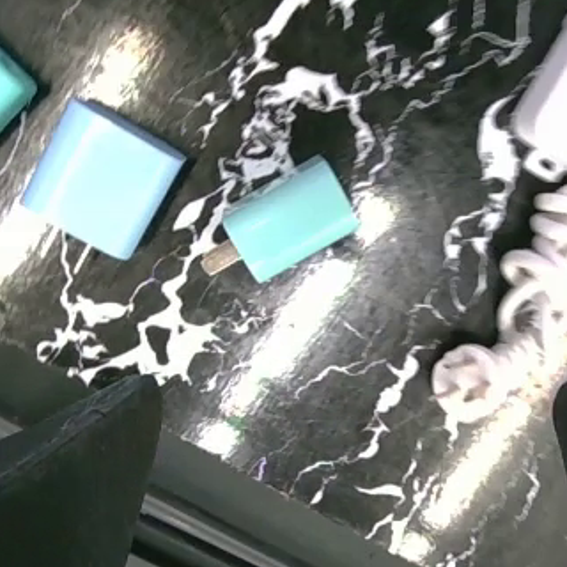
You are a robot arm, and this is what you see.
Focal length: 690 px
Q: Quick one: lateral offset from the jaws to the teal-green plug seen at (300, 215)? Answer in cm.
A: Left 2 cm
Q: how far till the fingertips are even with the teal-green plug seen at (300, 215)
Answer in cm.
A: 10 cm
